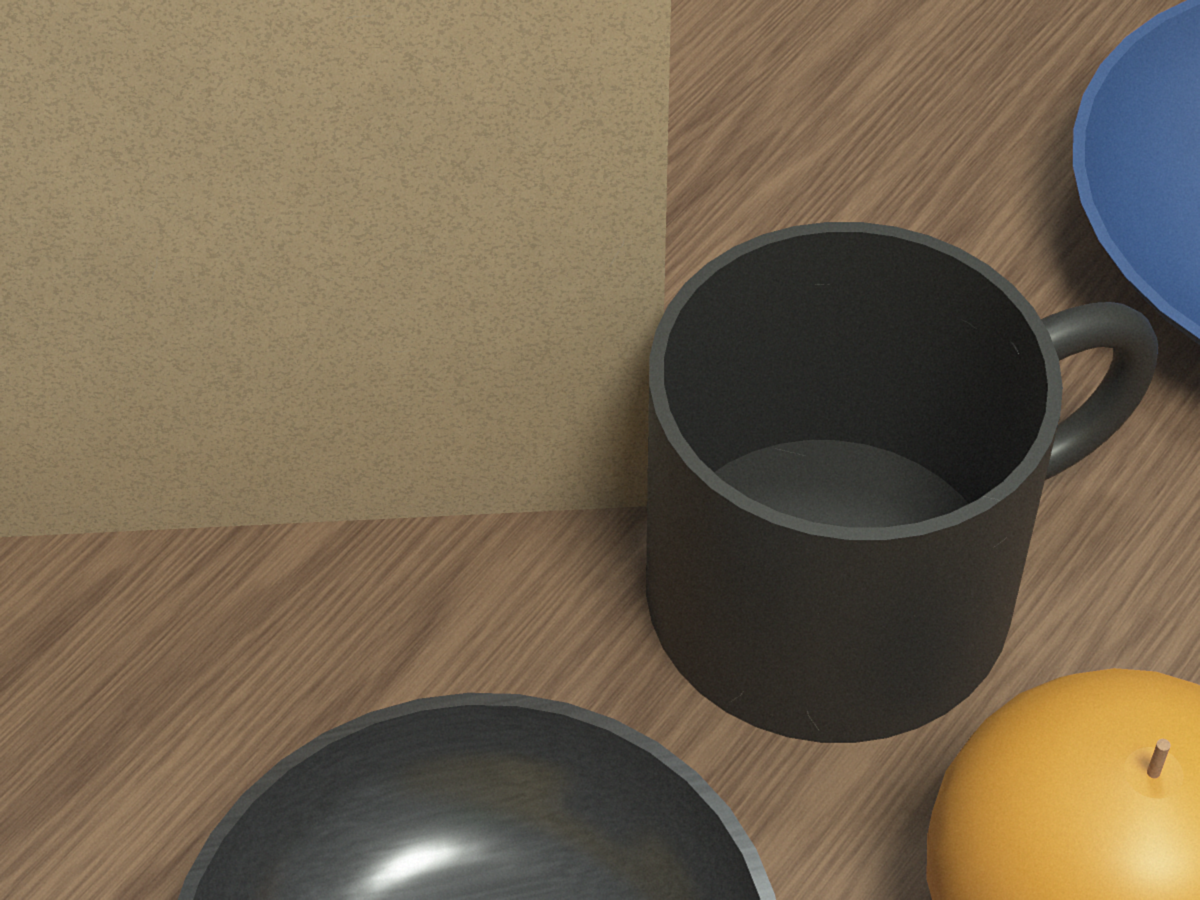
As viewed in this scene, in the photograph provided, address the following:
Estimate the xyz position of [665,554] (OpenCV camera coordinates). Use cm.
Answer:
(1.4, 2.3, 51.2)

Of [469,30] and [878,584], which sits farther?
[878,584]

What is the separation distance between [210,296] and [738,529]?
122mm

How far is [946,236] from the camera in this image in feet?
2.03

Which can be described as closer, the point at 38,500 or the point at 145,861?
the point at 145,861

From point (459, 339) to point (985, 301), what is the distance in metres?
0.11

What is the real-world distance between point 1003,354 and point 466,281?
0.388 feet

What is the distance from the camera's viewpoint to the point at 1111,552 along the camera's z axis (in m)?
0.56

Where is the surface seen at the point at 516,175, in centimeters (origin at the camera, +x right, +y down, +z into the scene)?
(-1.7, -5.5, 47.5)

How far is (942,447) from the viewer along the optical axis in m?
0.56

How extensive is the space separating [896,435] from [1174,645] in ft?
0.27

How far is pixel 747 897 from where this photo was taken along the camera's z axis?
18.66 inches

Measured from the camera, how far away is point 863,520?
21.99 inches

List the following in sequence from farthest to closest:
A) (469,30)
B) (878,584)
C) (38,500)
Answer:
(38,500) > (878,584) > (469,30)

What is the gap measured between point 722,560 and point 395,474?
0.322ft

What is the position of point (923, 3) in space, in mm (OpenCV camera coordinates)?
(92, -127, 675)

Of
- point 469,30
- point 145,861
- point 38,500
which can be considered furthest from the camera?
point 38,500

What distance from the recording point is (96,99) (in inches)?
17.81

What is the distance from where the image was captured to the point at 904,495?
0.56 meters

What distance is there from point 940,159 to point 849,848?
0.21 metres

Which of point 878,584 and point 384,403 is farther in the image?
point 384,403

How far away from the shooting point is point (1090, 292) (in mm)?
607

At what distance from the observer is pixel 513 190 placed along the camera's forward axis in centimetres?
47.8
